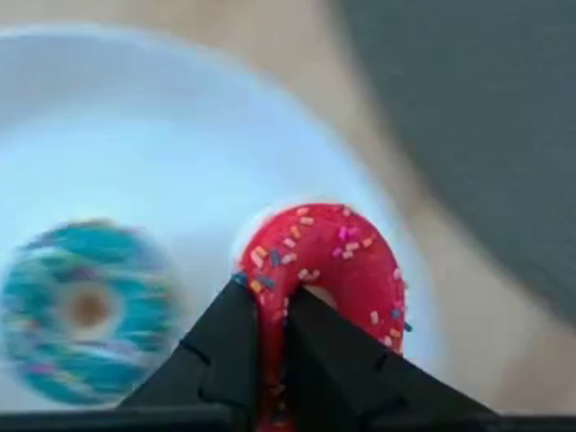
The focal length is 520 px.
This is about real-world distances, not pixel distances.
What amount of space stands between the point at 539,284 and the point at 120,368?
0.160 m

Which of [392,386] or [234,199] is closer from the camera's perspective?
[392,386]

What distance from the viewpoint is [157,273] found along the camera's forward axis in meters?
0.151

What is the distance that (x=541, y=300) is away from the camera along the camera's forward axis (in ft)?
0.694

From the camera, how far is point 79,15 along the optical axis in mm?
182

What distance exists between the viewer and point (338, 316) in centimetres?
8.9

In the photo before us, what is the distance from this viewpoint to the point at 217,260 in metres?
0.164

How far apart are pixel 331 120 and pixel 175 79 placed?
6.7cm

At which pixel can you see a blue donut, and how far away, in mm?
(87,308), 144 mm

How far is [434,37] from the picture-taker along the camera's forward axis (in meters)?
0.223

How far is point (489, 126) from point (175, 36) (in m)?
0.131

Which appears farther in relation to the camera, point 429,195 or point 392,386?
point 429,195

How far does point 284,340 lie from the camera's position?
92 mm

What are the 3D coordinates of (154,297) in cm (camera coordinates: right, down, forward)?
(-3.9, 2.4, 14.8)

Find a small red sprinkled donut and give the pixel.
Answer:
(339, 255)

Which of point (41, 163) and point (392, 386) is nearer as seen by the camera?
point (392, 386)

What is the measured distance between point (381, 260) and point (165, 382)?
56mm

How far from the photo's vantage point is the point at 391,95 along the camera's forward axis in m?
0.211

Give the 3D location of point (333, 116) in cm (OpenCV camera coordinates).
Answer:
(1.6, -3.8, 20.2)
